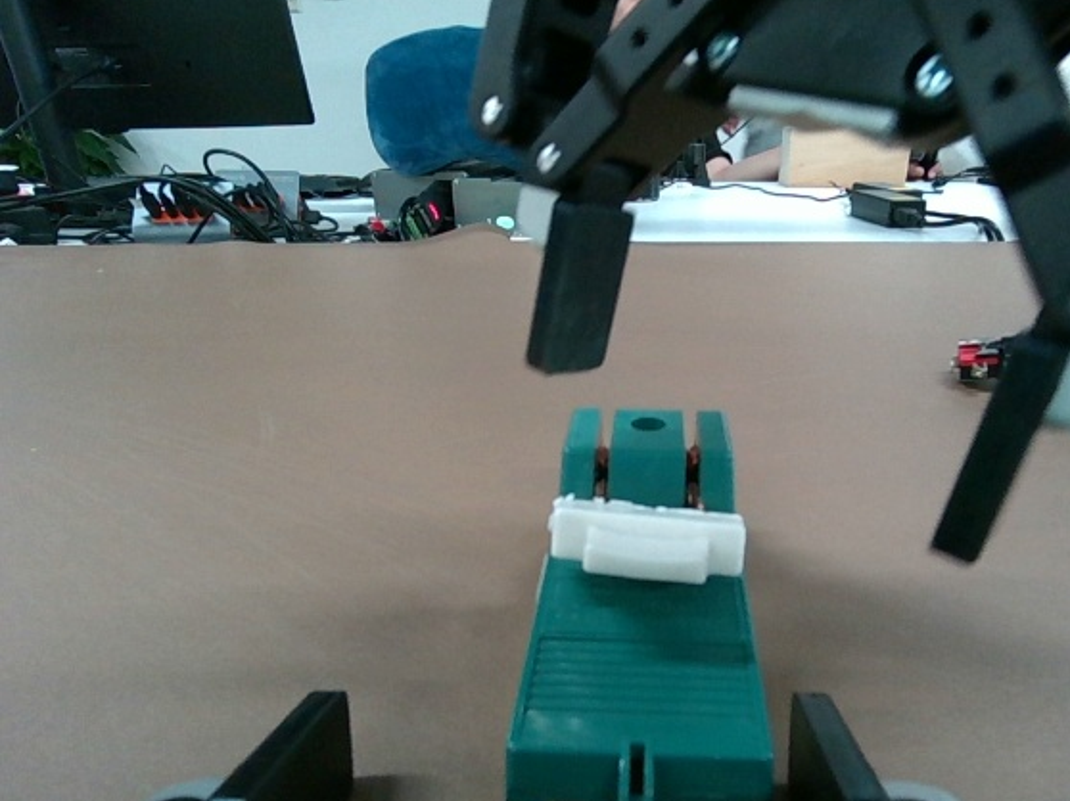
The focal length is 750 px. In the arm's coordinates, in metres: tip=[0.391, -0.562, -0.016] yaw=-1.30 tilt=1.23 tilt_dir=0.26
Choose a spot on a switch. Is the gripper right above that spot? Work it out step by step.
Switch: at (643, 658)
Spot straight below the gripper: (573, 735)
Error right in the picture ≈ 0.014 m
Error up in the picture ≈ -0.015 m, ignoring height (the point only appears above the landing spot because of the viewpoint)
Picture right, in the arm's axes = (cos(yaw), sin(yaw)) = (cos(-1.30), sin(-1.30)) = (0.267, -0.964)
Picture up, in the arm's axes = (-sin(yaw), cos(yaw)) = (0.964, 0.267)
Move = error right × picture right + error up × picture up = 0.014 × (0.267, -0.964) + (-0.015) × (0.964, 0.267) = (-0.011, -0.018) m
New position = tip + move = (0.391, -0.562) + (-0.011, -0.018) = (0.380, -0.580) m
Length of the move = √((-0.011)² + (-0.018)²) = 0.021 m
Lined up (within 0.02 m)? 0.021 ≥ 0.02, so no
